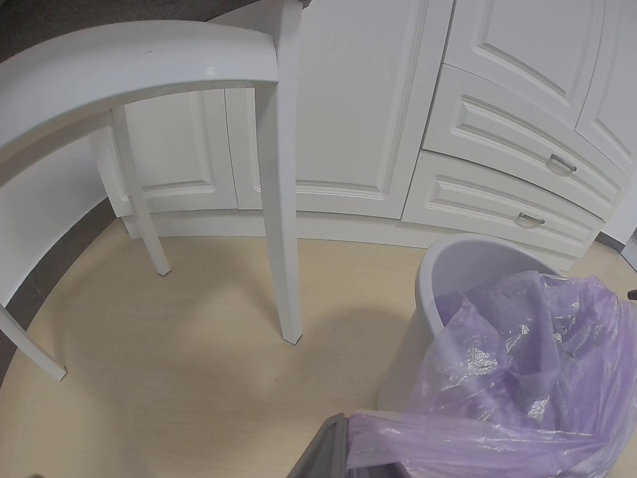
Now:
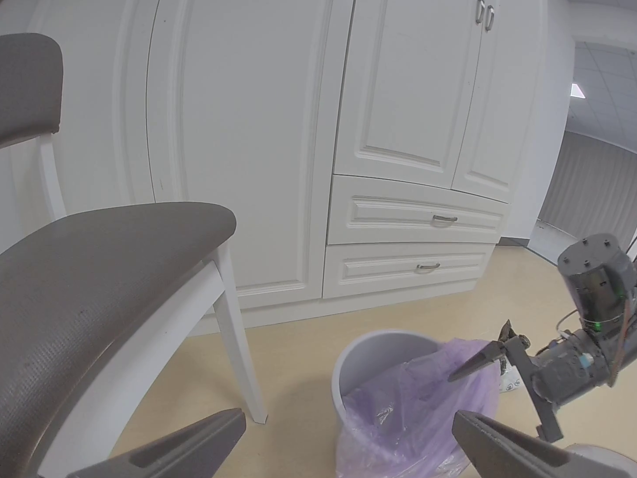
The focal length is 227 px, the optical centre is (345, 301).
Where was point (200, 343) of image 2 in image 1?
[248, 244]
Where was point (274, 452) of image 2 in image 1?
[296, 382]
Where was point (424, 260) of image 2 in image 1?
[529, 209]
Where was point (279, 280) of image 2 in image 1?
[354, 182]
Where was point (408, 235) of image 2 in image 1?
[519, 169]
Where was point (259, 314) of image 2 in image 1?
[321, 222]
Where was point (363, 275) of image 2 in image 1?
[456, 205]
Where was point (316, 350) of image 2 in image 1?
[380, 278]
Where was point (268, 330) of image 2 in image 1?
[328, 245]
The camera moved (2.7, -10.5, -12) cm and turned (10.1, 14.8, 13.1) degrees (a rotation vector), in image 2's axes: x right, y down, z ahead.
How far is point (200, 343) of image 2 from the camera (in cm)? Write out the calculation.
In image 1: (248, 244)
Lens distortion: too large to triangulate
Depth by eye ≈ 59.9 cm
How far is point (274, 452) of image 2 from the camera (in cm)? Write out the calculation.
In image 1: (296, 382)
Lens distortion: too large to triangulate
Depth by eye ≈ 39.6 cm
